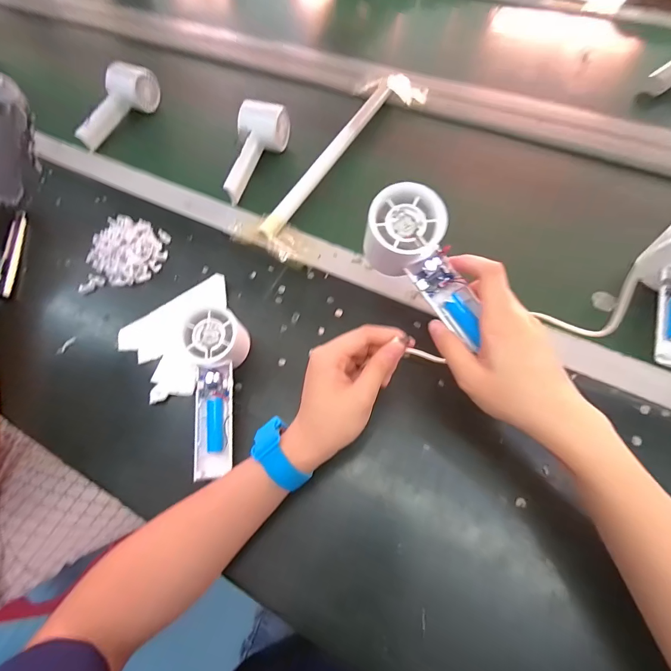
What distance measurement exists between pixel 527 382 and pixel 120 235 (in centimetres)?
47.4

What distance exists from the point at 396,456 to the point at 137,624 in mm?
235

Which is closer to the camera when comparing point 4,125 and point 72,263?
point 4,125

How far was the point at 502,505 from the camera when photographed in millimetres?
304

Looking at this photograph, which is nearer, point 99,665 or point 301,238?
point 99,665

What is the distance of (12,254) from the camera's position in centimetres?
45.6

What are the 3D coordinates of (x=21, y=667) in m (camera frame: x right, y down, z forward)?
(-0.200, 0.211, 0.227)

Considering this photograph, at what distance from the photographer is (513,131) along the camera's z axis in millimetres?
552

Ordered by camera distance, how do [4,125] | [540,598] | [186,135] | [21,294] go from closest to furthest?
1. [540,598]
2. [4,125]
3. [21,294]
4. [186,135]

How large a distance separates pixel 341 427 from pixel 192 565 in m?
0.15

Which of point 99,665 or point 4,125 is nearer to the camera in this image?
point 99,665

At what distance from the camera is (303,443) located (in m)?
0.27

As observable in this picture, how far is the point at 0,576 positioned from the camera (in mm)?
480

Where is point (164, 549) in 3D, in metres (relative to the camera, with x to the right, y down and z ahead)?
(-0.130, 0.162, 0.270)

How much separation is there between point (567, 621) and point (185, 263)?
498 millimetres

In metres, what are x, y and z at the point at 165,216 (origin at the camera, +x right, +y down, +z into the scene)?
(-0.221, -0.156, 0.464)

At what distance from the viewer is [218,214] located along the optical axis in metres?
0.47

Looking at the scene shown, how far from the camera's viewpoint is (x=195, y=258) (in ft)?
1.45

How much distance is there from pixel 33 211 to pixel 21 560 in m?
0.47

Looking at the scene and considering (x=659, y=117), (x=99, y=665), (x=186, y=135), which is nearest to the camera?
(x=99, y=665)

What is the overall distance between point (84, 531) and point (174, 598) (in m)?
0.34

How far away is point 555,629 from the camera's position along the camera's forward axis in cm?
26.2

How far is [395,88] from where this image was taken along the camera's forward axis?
0.56m
